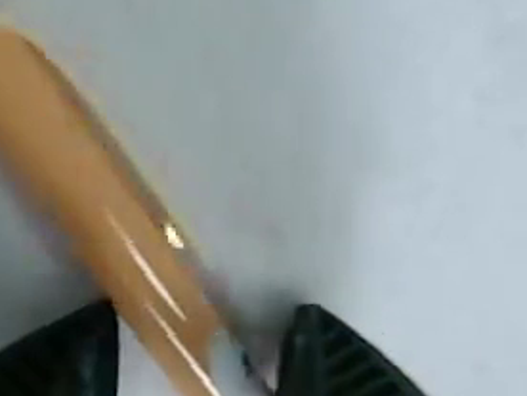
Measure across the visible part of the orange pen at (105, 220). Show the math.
Real span ≈ 1.4 cm
Endpoints: (72, 245), (147, 189)
Apparent span = √((147 − 72)² + (245 − 189)²) = 94 px
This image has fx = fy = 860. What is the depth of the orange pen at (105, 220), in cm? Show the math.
Distance = focal length × real span ÷ apparent span = 860 × 1.4 ÷ 94 = 12.8 cm
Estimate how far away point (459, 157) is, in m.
0.135
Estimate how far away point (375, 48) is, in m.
0.129
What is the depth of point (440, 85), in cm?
13.1
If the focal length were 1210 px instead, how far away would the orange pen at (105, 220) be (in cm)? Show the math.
Distance = focal length × real span ÷ apparent span = 1210 × 1.4 ÷ 94 = 18.0 cm
